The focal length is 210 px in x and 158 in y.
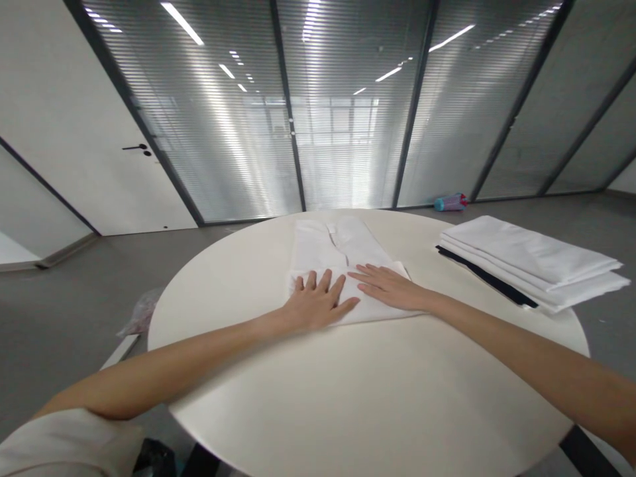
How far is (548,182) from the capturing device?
2818 mm

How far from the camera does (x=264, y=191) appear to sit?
5.575 metres

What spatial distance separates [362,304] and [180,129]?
4650 mm

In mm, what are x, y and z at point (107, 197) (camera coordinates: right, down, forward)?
(-1917, -498, 2082)

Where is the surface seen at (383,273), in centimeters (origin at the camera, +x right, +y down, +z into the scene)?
(13.6, 9.6, 42.1)

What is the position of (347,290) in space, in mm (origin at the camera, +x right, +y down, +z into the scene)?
(57, 128, 385)

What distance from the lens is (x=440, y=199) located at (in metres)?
2.335

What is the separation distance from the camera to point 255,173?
195.63 inches

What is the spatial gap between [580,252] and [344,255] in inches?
16.41

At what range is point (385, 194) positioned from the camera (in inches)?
112.90

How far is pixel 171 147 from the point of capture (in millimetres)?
3744

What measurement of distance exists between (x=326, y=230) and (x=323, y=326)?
1.257 ft

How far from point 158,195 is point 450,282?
250.1cm

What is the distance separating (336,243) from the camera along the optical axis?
0.568 meters

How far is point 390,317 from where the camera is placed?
1.047ft

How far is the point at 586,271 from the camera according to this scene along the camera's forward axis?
289mm
